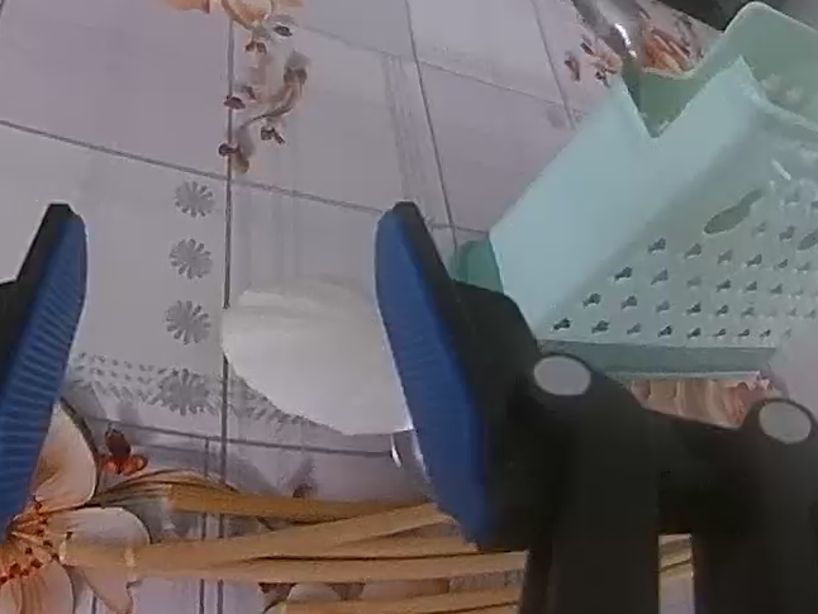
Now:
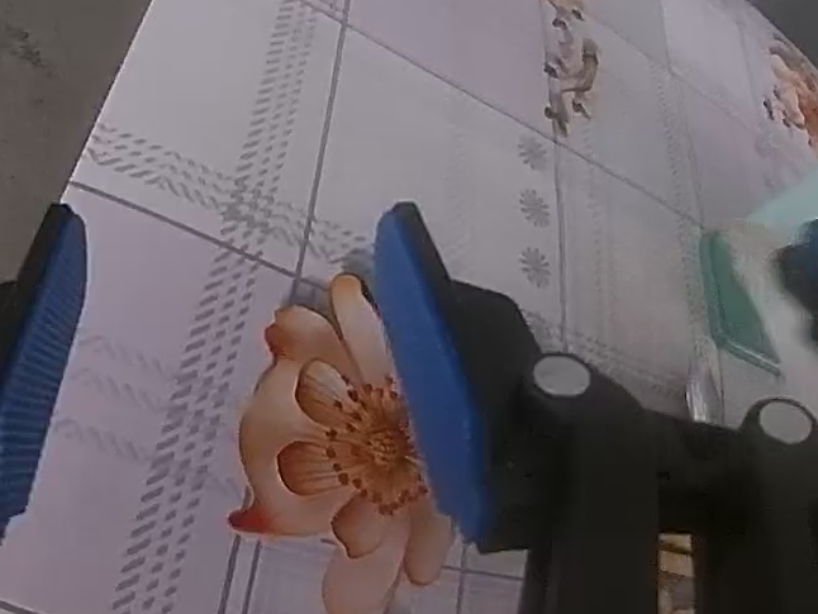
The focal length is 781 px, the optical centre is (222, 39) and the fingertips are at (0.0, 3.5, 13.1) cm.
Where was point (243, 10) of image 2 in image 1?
out of view
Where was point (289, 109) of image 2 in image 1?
out of view
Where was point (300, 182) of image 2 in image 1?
out of view
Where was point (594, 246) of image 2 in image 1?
[274, 284]
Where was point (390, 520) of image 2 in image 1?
out of view
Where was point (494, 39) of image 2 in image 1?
[158, 85]
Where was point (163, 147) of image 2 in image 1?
out of view
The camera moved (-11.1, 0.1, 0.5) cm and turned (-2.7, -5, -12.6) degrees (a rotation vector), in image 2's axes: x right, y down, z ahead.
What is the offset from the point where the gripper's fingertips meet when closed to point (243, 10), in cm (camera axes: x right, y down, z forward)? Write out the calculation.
In image 1: out of view, so can't triangulate
Depth: about 24.8 cm
Right of the camera = (x - centre x) * depth / focal length = (243 - 222) * 24.8 / 781 = 0.7 cm
Down from the camera = (y - centre y) * depth / focal length = (10 - 39) * 24.8 / 781 = -0.9 cm
Offset = (right, down, depth) - fingertips = (0.7, -0.9, 24.8) - (0.0, 3.5, 13.1) = (0.7, -4.4, 11.7) cm
Would the fingertips close on that exact spot? no
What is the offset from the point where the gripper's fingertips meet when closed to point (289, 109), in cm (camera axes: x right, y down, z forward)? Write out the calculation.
In image 1: out of view, so can't triangulate
Depth: about 22.9 cm
Right of the camera = (x - centre x) * depth / focal length = (289 - 222) * 22.9 / 781 = 2.0 cm
Down from the camera = (y - centre y) * depth / focal length = (109 - 39) * 22.9 / 781 = 2.1 cm
Offset = (right, down, depth) - fingertips = (2.0, 2.1, 22.9) - (0.0, 3.5, 13.1) = (2.0, -1.4, 9.8) cm
Would the fingertips close on that exact spot? no
